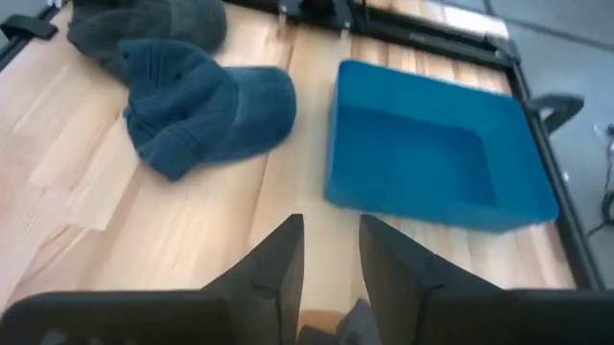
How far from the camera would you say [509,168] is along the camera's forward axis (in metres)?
0.401

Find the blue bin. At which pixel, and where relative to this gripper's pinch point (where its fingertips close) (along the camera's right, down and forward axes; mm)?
(431, 152), offset (166, -49, 323)

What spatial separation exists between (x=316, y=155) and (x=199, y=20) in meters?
0.244

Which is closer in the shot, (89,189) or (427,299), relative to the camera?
(427,299)

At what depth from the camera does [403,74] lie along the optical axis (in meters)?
0.408

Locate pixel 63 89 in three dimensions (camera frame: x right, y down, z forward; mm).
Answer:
(-295, -104, 376)

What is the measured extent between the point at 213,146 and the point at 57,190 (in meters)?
0.162

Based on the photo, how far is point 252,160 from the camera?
37.3cm

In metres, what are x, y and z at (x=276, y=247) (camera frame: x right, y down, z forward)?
(-0.007, 0.018, 0.076)

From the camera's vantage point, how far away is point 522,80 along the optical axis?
54.2 cm

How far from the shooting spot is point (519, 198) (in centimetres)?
37.4

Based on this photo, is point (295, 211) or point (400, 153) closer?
point (295, 211)

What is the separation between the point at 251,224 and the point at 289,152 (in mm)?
105

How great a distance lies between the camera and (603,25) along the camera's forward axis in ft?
9.088

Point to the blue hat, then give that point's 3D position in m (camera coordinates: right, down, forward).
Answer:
(206, 105), at (-0.108, -0.076, 0.341)

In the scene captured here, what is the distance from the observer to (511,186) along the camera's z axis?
0.391m

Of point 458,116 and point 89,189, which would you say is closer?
point 89,189

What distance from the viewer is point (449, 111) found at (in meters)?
0.448

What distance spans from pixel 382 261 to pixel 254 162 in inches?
11.92
